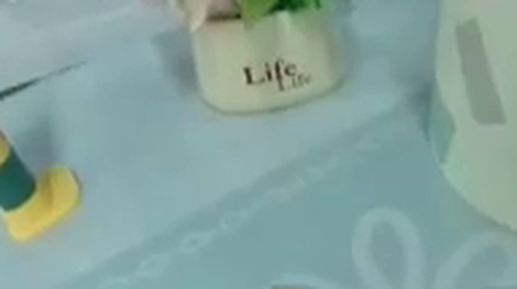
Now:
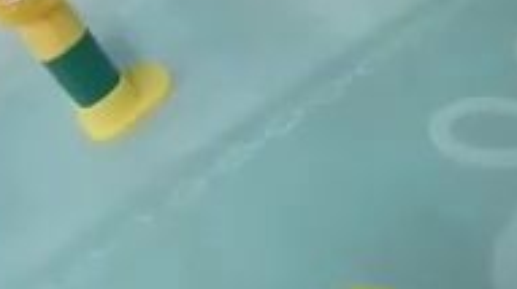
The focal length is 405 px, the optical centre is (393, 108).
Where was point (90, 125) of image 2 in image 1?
[9, 224]
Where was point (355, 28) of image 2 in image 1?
[235, 176]
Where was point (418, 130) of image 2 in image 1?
out of view
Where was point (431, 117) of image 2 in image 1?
[264, 287]
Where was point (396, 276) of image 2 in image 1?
out of view
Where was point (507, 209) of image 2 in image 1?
out of view
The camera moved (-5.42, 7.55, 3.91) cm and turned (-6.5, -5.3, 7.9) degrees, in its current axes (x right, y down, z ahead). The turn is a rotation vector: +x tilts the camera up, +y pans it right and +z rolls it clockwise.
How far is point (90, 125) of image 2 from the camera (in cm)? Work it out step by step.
Same point in image 1: (9, 224)
Lens distortion: too large to triangulate
Depth by eye ≈ 20.0 cm
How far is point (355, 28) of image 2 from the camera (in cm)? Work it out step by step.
Same point in image 1: (235, 176)
Lens distortion: too large to triangulate
Depth by eye ≈ 23.5 cm
